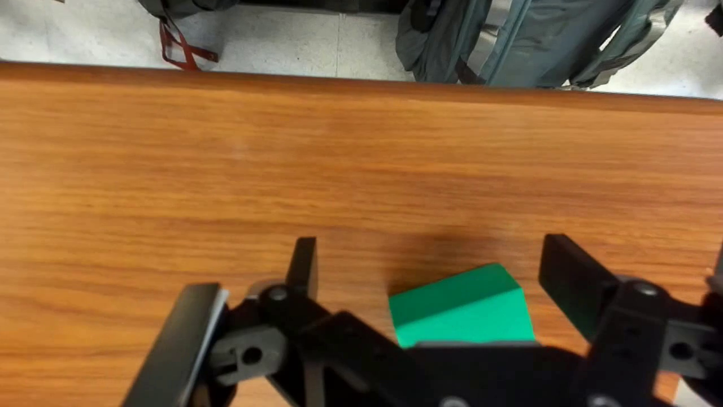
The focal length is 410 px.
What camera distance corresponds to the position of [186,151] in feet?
0.676

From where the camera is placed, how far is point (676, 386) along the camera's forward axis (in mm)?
250

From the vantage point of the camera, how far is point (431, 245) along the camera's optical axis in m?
0.225

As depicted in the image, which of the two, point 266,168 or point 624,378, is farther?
point 266,168

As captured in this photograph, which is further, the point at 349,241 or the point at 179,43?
the point at 179,43

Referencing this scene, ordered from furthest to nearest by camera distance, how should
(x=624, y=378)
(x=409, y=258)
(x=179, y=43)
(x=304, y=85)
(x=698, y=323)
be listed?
(x=179, y=43)
(x=409, y=258)
(x=304, y=85)
(x=698, y=323)
(x=624, y=378)

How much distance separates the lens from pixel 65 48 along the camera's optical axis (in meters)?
0.936

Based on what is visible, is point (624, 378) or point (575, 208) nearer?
point (624, 378)

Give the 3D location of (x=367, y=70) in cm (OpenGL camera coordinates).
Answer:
(1.4, 31.5, -97.6)

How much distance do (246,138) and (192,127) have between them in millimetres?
26

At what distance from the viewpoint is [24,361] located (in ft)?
0.776

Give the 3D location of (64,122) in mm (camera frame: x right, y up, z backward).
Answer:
(-143, 40, -200)

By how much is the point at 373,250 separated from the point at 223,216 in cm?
8.1

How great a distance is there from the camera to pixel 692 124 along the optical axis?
20.8 centimetres

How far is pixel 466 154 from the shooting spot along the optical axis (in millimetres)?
211

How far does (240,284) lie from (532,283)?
16.3 cm

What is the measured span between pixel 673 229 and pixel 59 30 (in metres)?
1.166

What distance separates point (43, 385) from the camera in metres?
0.242

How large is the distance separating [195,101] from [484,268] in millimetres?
170

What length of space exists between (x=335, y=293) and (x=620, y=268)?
0.160 meters

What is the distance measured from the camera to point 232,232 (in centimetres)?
21.9

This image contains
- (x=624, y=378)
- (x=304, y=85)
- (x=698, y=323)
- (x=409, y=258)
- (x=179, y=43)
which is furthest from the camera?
(x=179, y=43)

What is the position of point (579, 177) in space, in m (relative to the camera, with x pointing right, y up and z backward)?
(0.114, 0.014, -0.216)
